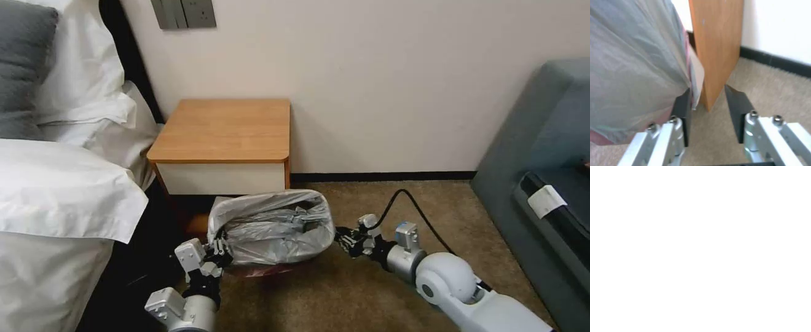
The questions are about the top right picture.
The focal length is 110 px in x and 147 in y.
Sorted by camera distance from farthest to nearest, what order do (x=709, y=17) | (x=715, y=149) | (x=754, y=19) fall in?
(x=754, y=19)
(x=715, y=149)
(x=709, y=17)

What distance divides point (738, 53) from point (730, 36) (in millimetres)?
176

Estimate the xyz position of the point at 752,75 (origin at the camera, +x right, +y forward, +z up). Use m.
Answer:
(0.269, 0.578, 0.033)

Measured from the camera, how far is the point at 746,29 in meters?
0.567

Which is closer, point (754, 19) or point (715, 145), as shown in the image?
point (715, 145)

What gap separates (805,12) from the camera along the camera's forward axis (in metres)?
0.404

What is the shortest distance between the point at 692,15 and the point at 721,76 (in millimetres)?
286

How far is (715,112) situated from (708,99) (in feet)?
0.205

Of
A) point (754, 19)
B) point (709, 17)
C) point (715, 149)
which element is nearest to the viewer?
point (709, 17)

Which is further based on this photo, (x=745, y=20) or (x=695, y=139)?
(x=745, y=20)

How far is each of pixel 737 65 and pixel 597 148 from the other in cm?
74.8

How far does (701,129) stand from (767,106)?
0.964 feet

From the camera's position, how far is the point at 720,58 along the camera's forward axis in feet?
1.529

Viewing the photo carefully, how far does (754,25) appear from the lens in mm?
530

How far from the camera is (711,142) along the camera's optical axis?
1.436 feet

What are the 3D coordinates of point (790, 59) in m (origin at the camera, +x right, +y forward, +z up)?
(0.418, 0.513, 0.084)

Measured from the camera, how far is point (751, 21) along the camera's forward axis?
53.4 centimetres

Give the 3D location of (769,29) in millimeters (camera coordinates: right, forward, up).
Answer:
(314, 503, 186)

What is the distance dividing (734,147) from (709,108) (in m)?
0.158

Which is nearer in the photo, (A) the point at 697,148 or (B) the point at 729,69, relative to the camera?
(A) the point at 697,148

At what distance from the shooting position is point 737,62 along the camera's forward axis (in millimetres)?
646

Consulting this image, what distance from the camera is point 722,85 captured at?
54.9 centimetres

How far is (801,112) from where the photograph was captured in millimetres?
438
